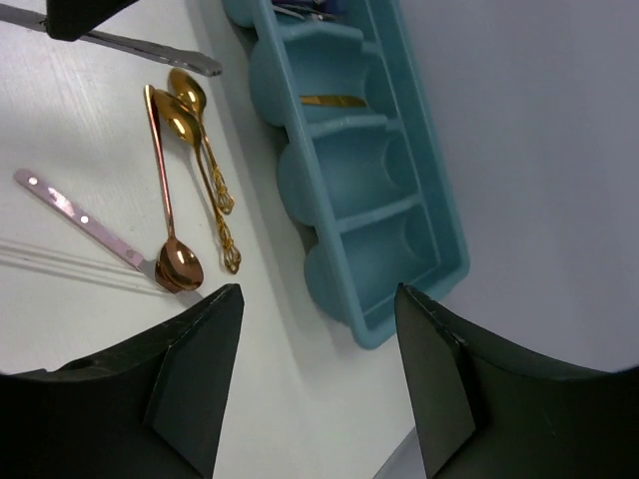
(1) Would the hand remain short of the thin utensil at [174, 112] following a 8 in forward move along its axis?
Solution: yes
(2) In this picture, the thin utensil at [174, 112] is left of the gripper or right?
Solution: left
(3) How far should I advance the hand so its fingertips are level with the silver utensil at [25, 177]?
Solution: 15.0 cm
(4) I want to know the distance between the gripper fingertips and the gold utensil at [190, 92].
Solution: 33.8 cm
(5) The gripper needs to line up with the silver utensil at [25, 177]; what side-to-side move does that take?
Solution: left: 22.7 cm
